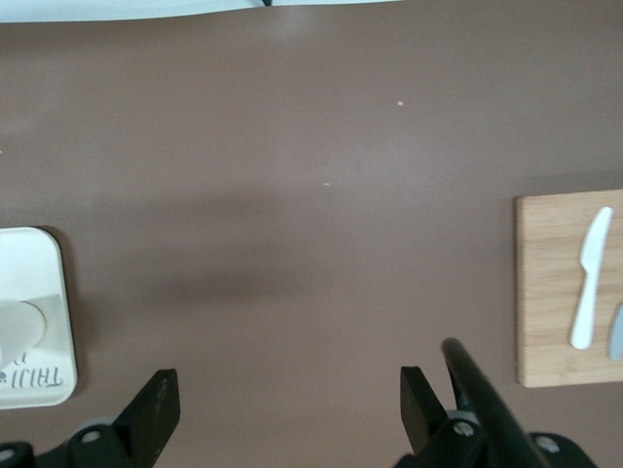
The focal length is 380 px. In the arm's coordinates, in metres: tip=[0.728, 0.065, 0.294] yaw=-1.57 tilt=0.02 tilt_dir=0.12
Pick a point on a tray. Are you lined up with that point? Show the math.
Tray: pixel (44, 263)
Where the gripper would land: (303, 261)
Gap right in the picture ≈ -0.309 m
Gap up in the picture ≈ 0.003 m
Picture right, in the arm's axes = (cos(yaw), sin(yaw)) = (cos(-1.57), sin(-1.57)) = (0.001, -1.000)
Picture up, in the arm's axes = (-sin(yaw), cos(yaw)) = (1.000, 0.001)
Move = gap right × picture right + gap up × picture up = -0.309 × (0.001, -1.000) + 0.003 × (1.000, 0.001) = (0.003, 0.309) m
Goal = tip + move = (0.728, 0.065) + (0.003, 0.309) = (0.731, 0.374) m
Length of the move = √(0.003² + 0.309²) = 0.309 m
Lined up (within 0.02 m)? 0.309 ≥ 0.02, so no
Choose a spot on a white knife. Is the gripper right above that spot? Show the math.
White knife: pixel (588, 278)
Where the gripper would land: (303, 261)
Gap right in the picture ≈ 0.340 m
Gap up in the picture ≈ -0.023 m
Picture right, in the arm's axes = (cos(yaw), sin(yaw)) = (cos(-1.57), sin(-1.57)) = (0.001, -1.000)
Picture up, in the arm's axes = (-sin(yaw), cos(yaw)) = (1.000, 0.001)
Move = gap right × picture right + gap up × picture up = 0.340 × (0.001, -1.000) + (-0.023) × (1.000, 0.001) = (-0.023, -0.340) m
Goal = tip + move = (0.728, 0.065) + (-0.023, -0.340) = (0.705, -0.275) m
Length of the move = √((-0.023)² + (-0.340)²) = 0.341 m
Lined up (within 0.02 m)? 0.341 ≥ 0.02, so no
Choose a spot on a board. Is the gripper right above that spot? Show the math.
Board: pixel (555, 292)
Where the gripper would land: (303, 261)
Gap right in the picture ≈ 0.302 m
Gap up in the picture ≈ -0.041 m
Picture right, in the arm's axes = (cos(yaw), sin(yaw)) = (cos(-1.57), sin(-1.57)) = (0.001, -1.000)
Picture up, in the arm's axes = (-sin(yaw), cos(yaw)) = (1.000, 0.001)
Move = gap right × picture right + gap up × picture up = 0.302 × (0.001, -1.000) + (-0.041) × (1.000, 0.001) = (-0.041, -0.302) m
Goal = tip + move = (0.728, 0.065) + (-0.041, -0.302) = (0.687, -0.237) m
Length of the move = √((-0.041)² + (-0.302)²) = 0.305 m
Lined up (within 0.02 m)? 0.305 ≥ 0.02, so no
